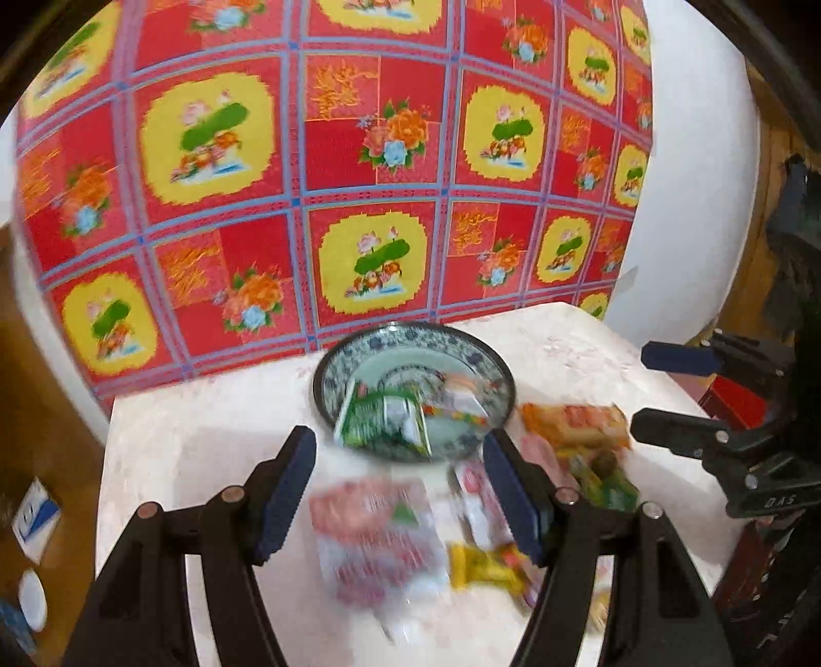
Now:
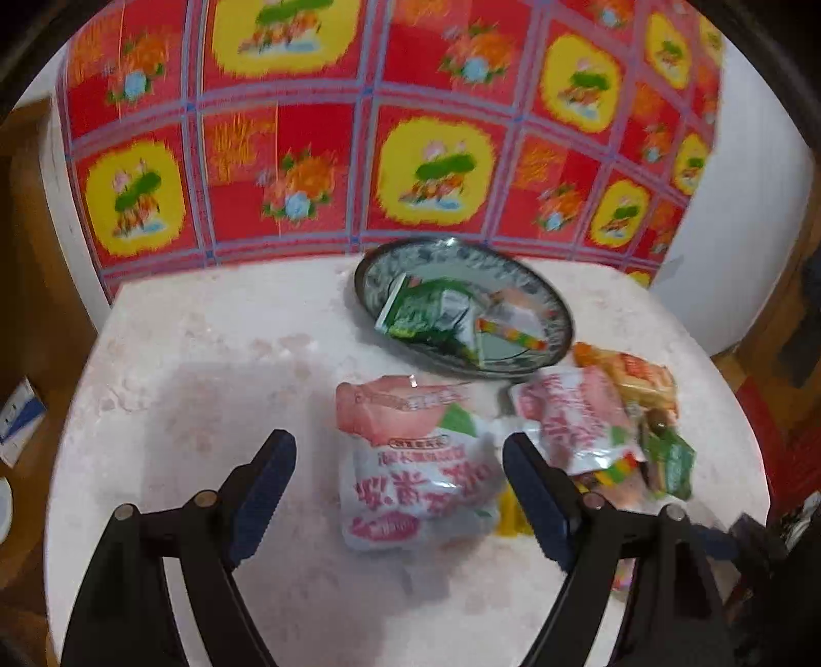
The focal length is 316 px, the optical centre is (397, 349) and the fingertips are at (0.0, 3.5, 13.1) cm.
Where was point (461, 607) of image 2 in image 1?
[431, 645]
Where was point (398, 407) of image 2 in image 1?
[357, 506]
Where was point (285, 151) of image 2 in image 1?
[234, 270]
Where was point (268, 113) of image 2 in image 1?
[211, 237]
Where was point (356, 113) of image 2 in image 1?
[289, 224]
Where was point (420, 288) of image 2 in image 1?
[366, 398]
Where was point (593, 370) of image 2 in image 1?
[533, 436]
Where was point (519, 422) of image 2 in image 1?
[462, 500]
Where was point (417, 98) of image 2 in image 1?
[343, 197]
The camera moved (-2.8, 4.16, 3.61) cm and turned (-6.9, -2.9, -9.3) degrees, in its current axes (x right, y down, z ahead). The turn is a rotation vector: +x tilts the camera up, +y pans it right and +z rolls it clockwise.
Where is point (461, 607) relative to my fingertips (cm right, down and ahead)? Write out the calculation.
Match in image 1: (431, 645)
Lens distortion: too large to triangulate
Depth by eye: about 10.1 cm
Right of the camera: about 2.8 cm
Down from the camera: about 11.2 cm
Offset = (right, down, depth) - fingertips = (2.8, 11.2, 10.1) - (0.0, 3.5, 13.1) = (2.8, 7.7, -3.0) cm
Between the fingers? no
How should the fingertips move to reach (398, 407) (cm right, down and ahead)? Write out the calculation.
Match in image 1: (357, 506)
Lens distortion: too large to triangulate
Depth by eye: about 13.6 cm
Right of the camera = (x - centre x) * depth / focal length = (398 - 397) * 13.6 / 316 = 0.0 cm
Down from the camera = (y - centre y) * depth / focal length = (407 - 349) * 13.6 / 316 = 2.5 cm
Offset = (right, down, depth) - fingertips = (0.0, 2.5, 13.6) - (0.0, 3.5, 13.1) = (0.0, -1.0, 0.5) cm
Between the fingers? maybe
